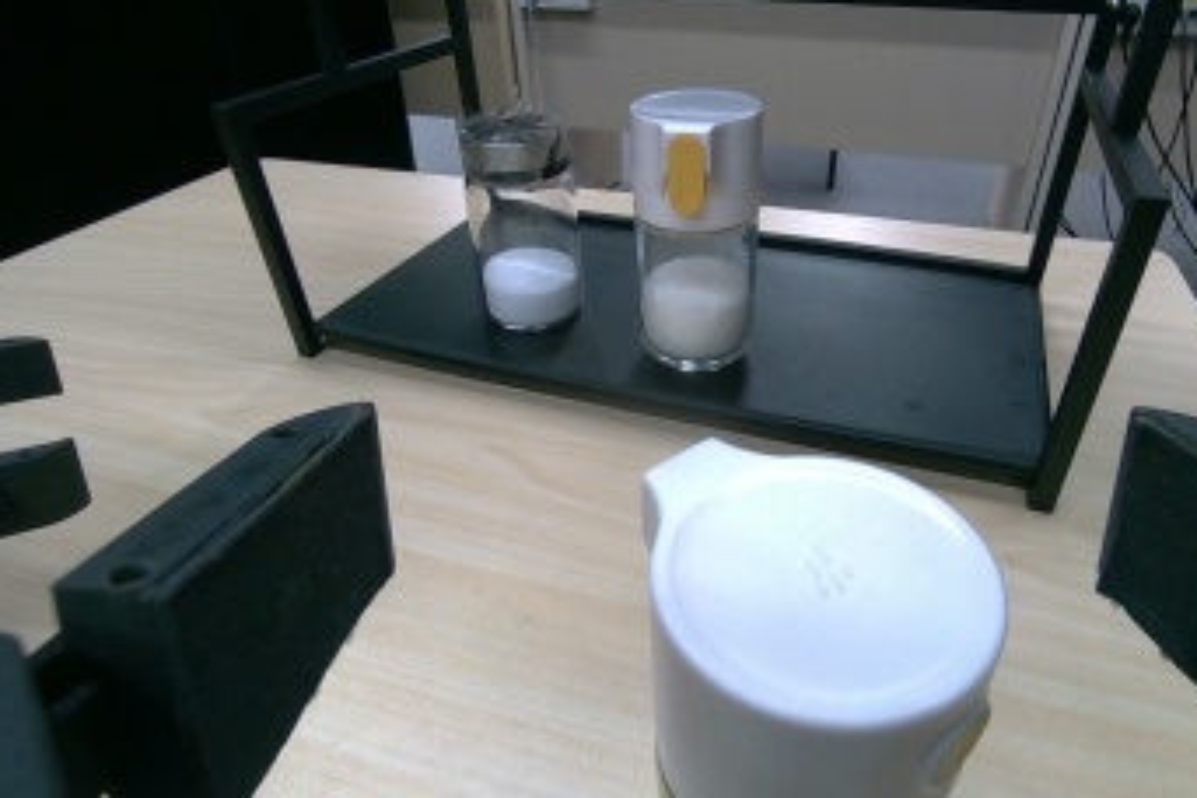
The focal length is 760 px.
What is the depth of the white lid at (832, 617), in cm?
11.8
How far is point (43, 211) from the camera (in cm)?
90.1
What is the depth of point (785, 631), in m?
0.119
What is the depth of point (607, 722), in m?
0.244
